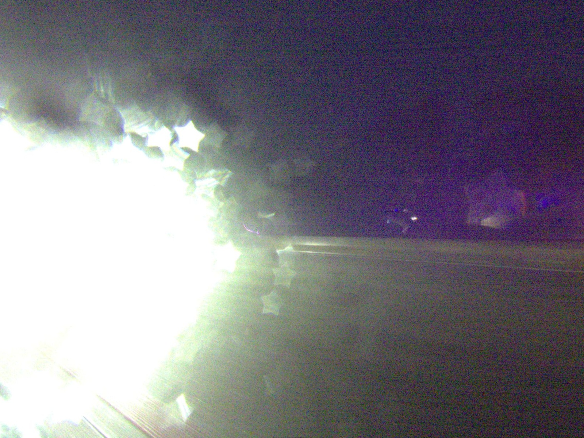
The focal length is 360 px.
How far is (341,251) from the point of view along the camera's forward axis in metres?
16.4

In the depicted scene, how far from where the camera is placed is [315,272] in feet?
35.6

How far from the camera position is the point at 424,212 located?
6145cm

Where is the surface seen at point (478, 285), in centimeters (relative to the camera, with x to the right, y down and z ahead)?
(418, 145, 807)

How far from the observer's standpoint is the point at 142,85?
127cm

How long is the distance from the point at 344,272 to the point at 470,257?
5200mm

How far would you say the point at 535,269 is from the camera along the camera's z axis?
11024 millimetres

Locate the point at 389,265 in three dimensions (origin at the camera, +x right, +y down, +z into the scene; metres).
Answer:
(3.26, 1.52, 12.12)

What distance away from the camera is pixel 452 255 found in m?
13.1

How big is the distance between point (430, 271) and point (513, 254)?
11.3 feet

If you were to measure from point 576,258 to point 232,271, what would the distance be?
34.2 ft

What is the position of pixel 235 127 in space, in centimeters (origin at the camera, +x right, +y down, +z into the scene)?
(-31, -49, 201)

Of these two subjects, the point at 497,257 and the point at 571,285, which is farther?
the point at 497,257

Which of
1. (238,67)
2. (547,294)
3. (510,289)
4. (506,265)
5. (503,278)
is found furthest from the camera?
(506,265)

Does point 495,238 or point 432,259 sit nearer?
point 432,259

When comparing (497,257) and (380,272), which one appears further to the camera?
(497,257)

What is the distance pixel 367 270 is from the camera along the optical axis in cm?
1091

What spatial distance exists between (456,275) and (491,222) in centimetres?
5896

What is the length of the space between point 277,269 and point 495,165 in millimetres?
52507

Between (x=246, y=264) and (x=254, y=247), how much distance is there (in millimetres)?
7138

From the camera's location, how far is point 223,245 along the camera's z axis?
2218cm

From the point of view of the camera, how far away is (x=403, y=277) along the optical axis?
949cm

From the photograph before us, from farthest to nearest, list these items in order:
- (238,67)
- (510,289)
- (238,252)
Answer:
(238,252)
(510,289)
(238,67)
